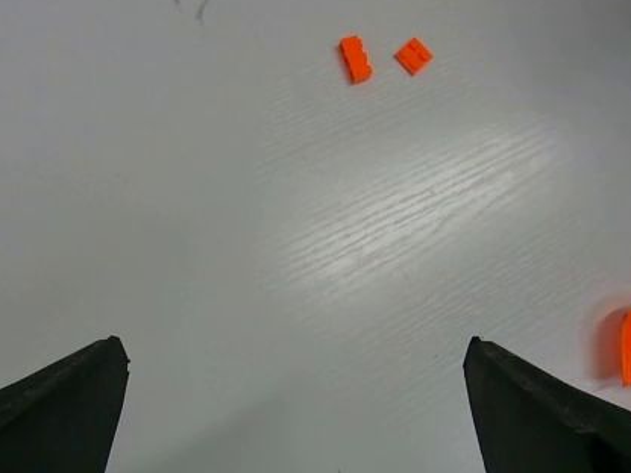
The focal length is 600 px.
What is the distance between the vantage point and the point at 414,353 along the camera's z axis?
32.0 centimetres

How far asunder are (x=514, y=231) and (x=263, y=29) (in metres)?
0.18

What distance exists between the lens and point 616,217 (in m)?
0.35

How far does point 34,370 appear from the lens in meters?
0.29

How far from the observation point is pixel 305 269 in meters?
0.32

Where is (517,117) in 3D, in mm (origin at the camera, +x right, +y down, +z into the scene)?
(117, -69, 349)

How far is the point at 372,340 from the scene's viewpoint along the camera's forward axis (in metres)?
0.32

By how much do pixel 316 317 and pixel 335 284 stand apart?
21 millimetres

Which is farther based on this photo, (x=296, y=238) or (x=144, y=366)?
(x=296, y=238)

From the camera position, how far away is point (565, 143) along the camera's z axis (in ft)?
1.15

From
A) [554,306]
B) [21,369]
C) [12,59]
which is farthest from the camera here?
[554,306]

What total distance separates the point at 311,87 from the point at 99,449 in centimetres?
24.7

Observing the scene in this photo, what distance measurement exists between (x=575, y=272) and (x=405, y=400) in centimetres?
12.4

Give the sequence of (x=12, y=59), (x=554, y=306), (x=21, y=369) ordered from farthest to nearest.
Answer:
(x=554, y=306) → (x=12, y=59) → (x=21, y=369)

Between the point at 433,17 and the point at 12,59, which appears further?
the point at 433,17

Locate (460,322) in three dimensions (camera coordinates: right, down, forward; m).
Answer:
(0.080, 0.048, 0.326)

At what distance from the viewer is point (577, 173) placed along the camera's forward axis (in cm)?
34.9

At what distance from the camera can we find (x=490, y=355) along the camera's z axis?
129mm

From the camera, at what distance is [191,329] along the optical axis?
1.004 feet

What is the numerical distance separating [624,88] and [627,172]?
0.168ft

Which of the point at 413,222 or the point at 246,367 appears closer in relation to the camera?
the point at 246,367

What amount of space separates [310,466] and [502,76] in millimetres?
245

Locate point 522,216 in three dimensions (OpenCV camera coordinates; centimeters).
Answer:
(11.8, -1.1, 34.0)
